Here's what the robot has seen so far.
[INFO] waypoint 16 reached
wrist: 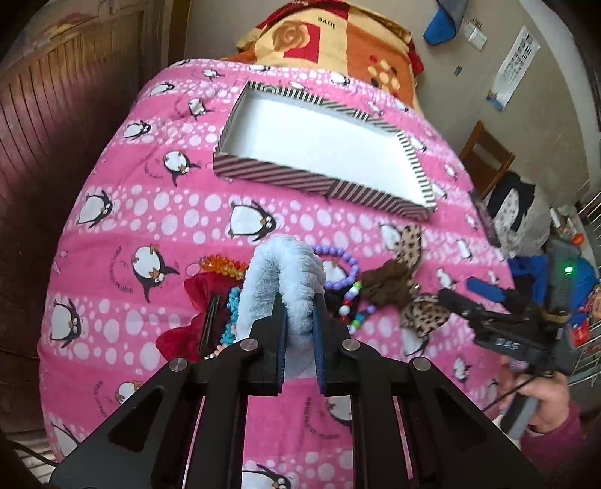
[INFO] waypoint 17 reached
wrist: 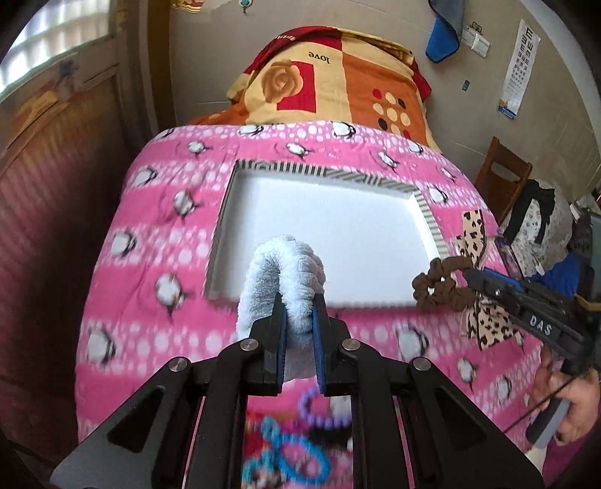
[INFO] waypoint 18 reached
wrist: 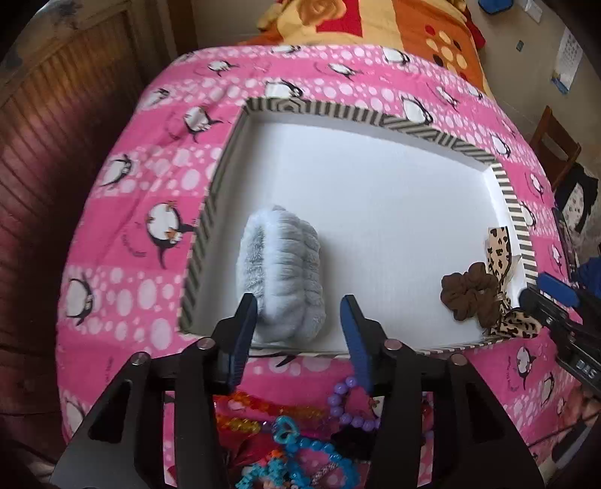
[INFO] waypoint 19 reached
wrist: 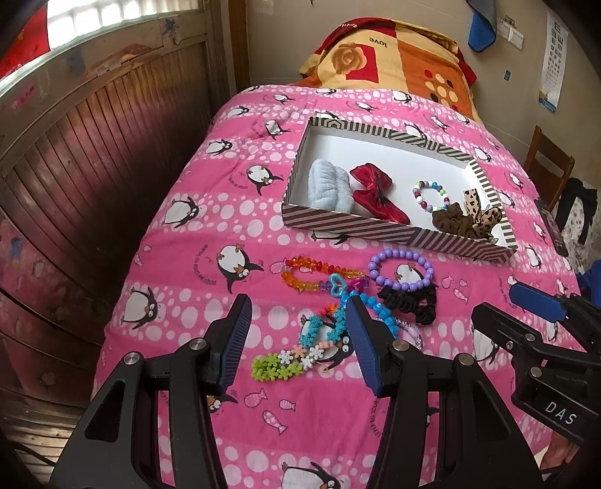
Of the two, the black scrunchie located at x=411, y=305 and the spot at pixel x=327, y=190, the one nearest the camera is the black scrunchie located at x=411, y=305.
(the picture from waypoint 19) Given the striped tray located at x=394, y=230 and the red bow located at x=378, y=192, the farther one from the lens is the red bow.
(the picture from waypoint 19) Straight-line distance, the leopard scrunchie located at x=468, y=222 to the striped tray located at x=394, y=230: 12.4 centimetres.
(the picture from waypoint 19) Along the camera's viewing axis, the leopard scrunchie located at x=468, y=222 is 24.6 centimetres out.
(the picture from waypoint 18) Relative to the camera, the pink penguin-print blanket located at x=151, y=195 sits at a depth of 18.7 centimetres.
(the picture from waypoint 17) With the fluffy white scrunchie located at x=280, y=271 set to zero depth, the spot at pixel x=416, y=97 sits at 39.9 centimetres.
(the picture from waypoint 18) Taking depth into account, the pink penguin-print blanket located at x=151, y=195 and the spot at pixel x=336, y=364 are 21.7 centimetres apart.
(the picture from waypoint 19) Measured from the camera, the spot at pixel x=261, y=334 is 19.6 centimetres away.
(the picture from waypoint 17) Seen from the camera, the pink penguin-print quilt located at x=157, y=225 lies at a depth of 28.5 centimetres.
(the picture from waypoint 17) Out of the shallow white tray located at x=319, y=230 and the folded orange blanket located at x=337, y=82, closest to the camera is the shallow white tray.
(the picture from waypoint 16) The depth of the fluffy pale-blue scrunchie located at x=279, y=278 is 11.9 centimetres.
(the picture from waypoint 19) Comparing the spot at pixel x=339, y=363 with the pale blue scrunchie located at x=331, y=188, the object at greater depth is the pale blue scrunchie located at x=331, y=188.
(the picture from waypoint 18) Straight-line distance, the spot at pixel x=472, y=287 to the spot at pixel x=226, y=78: 38.5 centimetres.
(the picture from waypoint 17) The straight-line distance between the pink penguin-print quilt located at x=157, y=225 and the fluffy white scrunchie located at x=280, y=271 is 25.6 centimetres.
